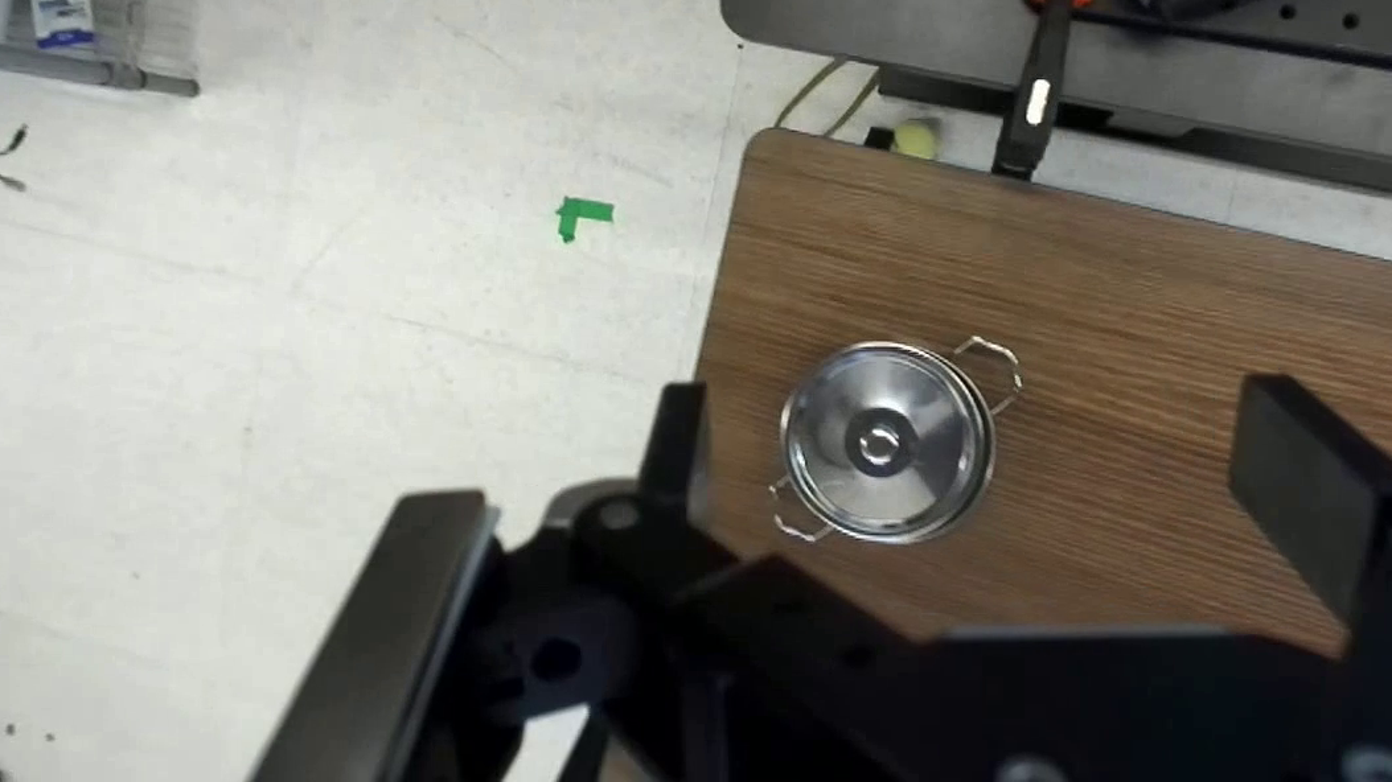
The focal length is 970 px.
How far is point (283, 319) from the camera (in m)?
1.451
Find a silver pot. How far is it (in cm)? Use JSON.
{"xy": [886, 427], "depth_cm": 49.1}
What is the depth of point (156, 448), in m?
1.514
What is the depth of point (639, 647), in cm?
11.2
